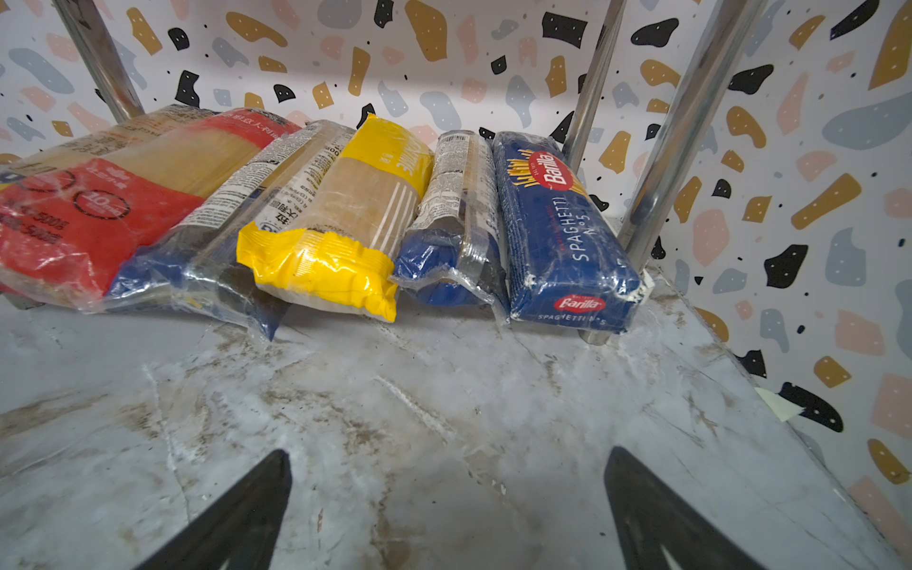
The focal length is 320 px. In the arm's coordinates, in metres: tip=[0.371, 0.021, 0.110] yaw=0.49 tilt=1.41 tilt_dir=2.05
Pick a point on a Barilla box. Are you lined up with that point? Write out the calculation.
Barilla box: pixel (577, 286)
Where the gripper would land if lowered straight down: below the image
Gap right in the image: about 0.069 m
Gap up in the image: about 0.088 m
Image right, in the arm's axes = (cos(yaw), sin(yaw)) = (cos(0.49), sin(0.49)) = (0.882, 0.471)
Image up, in the arm's axes = (-sin(yaw), cos(yaw)) = (-0.471, 0.882)
Move = gap right * image right + gap up * image up = 0.069 * (0.882, 0.471) + 0.088 * (-0.471, 0.882) = (0.019, 0.110) m
Goal = tip + move = (0.371, 0.021) + (0.019, 0.110) = (0.390, 0.131) m
Length of the move = sqrt(0.019^2 + 0.110^2) = 0.112 m
Lined up (within 0.02 m)? 0.112 >= 0.02, so no
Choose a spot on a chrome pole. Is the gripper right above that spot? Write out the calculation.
Chrome pole: pixel (121, 93)
Where the gripper would land if lowered straight down: below the image
Gap right in the image: about -0.316 m
Gap up in the image: about 0.309 m
Image right, in the arm's axes = (cos(yaw), sin(yaw)) = (cos(0.49), sin(0.49)) = (0.882, 0.471)
Image up, in the arm's axes = (-sin(yaw), cos(yaw)) = (-0.471, 0.882)
Move = gap right * image right + gap up * image up = -0.316 * (0.882, 0.471) + 0.309 * (-0.471, 0.882) = (-0.424, 0.124) m
Goal = tip + move = (0.371, 0.021) + (-0.424, 0.124) = (-0.053, 0.145) m
Length of the move = sqrt((-0.424)^2 + 0.124^2) = 0.442 m
Lined up (within 0.02 m)? 0.442 >= 0.02, so no
